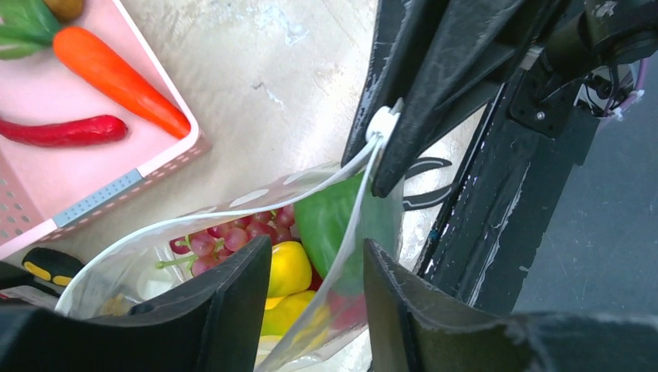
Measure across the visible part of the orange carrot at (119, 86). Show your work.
Actual span ≈ 3.9 cm
Edge pixels: (111, 98), (133, 68)
Apparent span = √((133 − 111)² + (98 − 68)²) = 37 px
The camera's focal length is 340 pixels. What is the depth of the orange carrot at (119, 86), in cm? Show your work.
Distance = focal length × actual span ÷ apparent span = 340 × 3.9 ÷ 37 = 35.8 cm
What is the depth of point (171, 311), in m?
0.068
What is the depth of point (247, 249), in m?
0.120
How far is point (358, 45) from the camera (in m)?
0.402
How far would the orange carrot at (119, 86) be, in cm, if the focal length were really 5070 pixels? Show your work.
Distance = focal length × actual span ÷ apparent span = 5070 × 3.9 ÷ 37 = 534.4 cm
